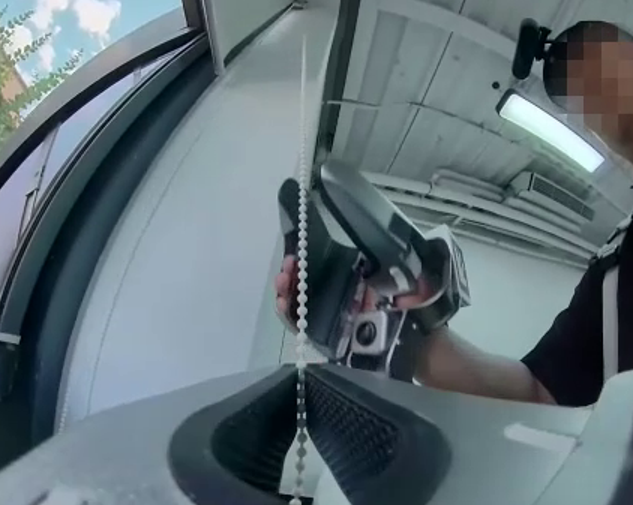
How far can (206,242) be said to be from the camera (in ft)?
0.797

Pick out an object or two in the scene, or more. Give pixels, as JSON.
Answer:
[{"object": "beads", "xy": [303, 222]}]

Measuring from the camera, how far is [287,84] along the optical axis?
1.315ft

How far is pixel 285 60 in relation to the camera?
1.498ft

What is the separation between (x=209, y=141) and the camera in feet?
1.031

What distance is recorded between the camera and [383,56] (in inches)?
45.62

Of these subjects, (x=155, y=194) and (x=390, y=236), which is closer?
(x=390, y=236)

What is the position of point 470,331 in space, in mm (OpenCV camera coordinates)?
(1412, 712, 1822)

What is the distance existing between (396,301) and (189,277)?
20.8cm

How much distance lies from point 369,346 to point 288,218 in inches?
4.34

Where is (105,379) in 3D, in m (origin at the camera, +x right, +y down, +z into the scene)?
(-0.224, 0.139, 0.164)

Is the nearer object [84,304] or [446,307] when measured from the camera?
[446,307]

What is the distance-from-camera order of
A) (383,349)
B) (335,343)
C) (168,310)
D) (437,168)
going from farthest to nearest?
(437,168) → (168,310) → (335,343) → (383,349)

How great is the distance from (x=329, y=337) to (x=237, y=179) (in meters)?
0.232

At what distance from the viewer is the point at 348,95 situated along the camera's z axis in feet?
4.196

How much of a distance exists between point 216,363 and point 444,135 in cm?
206.9

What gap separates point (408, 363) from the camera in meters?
0.148

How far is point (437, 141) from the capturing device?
5.425 ft
